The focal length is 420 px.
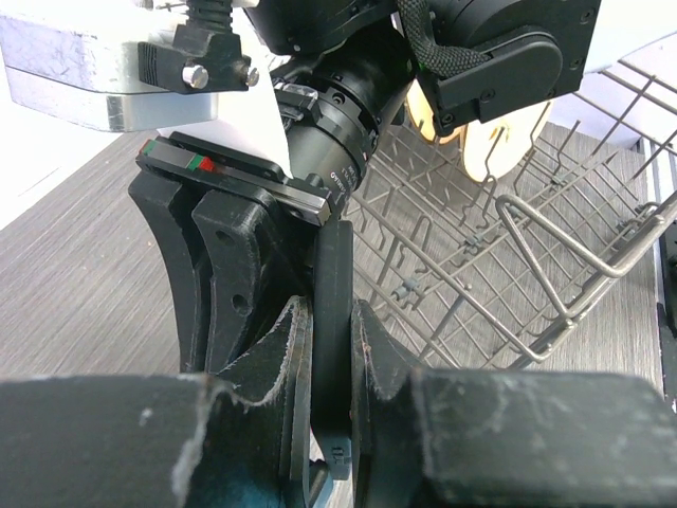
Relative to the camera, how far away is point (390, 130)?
1.991 ft

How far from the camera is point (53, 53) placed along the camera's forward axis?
0.095 meters

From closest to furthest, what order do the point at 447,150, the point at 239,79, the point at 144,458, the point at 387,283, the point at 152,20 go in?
the point at 144,458, the point at 152,20, the point at 239,79, the point at 387,283, the point at 447,150

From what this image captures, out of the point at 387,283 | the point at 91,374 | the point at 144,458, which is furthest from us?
the point at 387,283

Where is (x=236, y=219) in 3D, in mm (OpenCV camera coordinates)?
(-34, -12, 136)

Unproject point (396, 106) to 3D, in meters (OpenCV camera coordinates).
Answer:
(0.029, -0.077, 0.212)

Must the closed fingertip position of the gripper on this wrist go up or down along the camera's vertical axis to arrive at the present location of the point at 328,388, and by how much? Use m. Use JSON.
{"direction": "down", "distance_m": 0.018}

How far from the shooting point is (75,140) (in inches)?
20.98

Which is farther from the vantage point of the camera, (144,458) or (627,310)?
(627,310)

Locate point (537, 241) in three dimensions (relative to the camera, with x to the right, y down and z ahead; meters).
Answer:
(0.248, -0.018, 0.517)

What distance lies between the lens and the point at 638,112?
2.253 ft

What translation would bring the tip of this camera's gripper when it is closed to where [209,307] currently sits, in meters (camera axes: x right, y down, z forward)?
(-0.053, 0.004, 0.030)

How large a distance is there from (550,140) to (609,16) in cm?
54.3

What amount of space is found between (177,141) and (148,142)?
1.2 centimetres

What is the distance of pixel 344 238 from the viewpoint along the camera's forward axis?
13.7 cm

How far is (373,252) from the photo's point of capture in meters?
0.480

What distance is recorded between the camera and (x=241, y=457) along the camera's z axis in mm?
46

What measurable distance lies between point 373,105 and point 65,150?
49.6 centimetres

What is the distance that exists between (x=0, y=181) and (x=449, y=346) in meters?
0.532

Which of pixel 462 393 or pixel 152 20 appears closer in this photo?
pixel 462 393

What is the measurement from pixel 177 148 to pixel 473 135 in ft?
1.341

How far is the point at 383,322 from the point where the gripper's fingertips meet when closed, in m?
0.285

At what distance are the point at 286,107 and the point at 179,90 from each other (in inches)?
3.26

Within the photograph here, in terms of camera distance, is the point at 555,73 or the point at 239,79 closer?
the point at 239,79

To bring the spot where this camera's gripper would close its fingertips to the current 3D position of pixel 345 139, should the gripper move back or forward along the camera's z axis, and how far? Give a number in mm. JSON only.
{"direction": "forward", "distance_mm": 32}

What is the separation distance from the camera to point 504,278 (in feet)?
1.569

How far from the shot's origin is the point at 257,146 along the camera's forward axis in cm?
14.0
